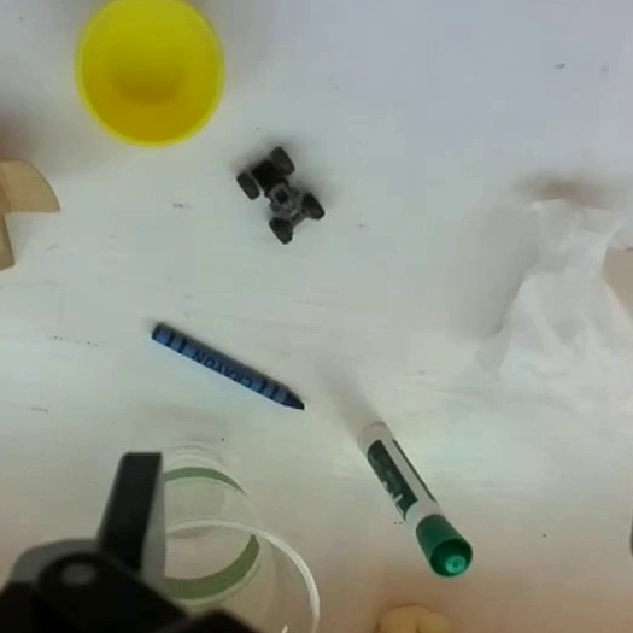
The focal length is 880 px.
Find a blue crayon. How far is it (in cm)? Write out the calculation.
Pixel: (165, 334)
Endpoints: (153, 329), (304, 406)
Span in the image = √((304 − 153)² + (406 − 329)²) = 169 px
Actual span ≈ 8.4 cm
Distance = focal length × actual span ÷ span in the image = 880 × 8.4 ÷ 169 = 43.7 cm
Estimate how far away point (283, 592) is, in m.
0.48
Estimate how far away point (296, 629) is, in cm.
49.2
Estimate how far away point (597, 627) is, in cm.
52.1
